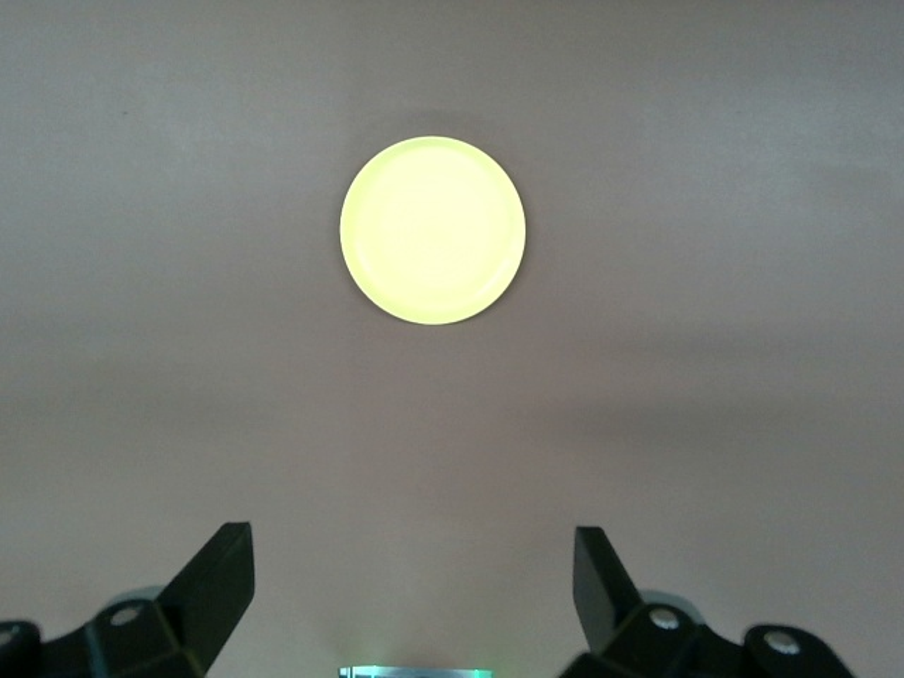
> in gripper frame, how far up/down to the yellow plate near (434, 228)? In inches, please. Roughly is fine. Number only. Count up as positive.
5
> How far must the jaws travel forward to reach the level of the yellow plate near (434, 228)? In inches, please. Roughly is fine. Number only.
16
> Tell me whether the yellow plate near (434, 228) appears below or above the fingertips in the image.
above
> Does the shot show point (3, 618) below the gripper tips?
yes
